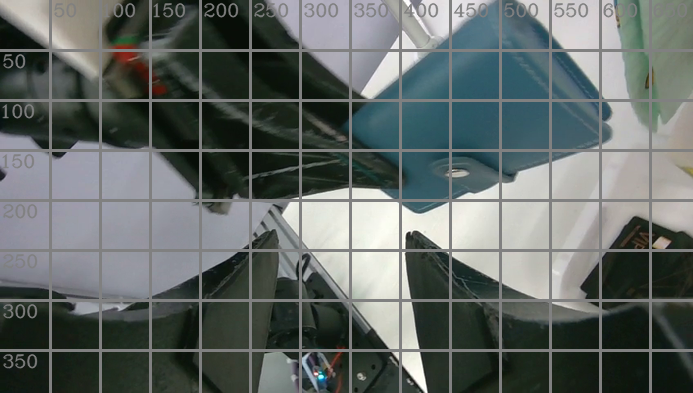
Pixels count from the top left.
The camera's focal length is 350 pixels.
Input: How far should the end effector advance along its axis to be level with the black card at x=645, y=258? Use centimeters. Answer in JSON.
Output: {"estimate_cm": 7.8}
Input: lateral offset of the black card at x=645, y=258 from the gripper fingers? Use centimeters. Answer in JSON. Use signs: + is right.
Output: {"right_cm": 27.8}
